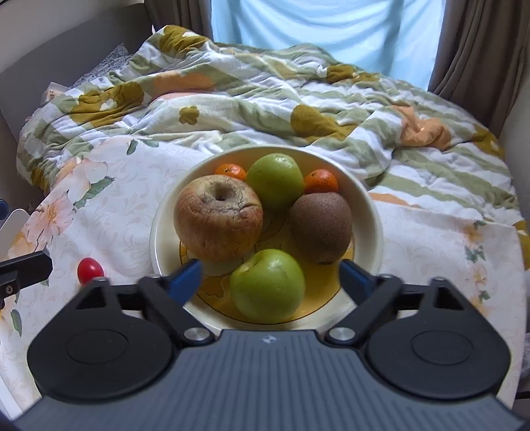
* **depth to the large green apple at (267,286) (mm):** 131
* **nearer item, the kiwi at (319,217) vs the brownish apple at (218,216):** brownish apple
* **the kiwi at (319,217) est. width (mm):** 49
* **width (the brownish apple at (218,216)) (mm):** 65
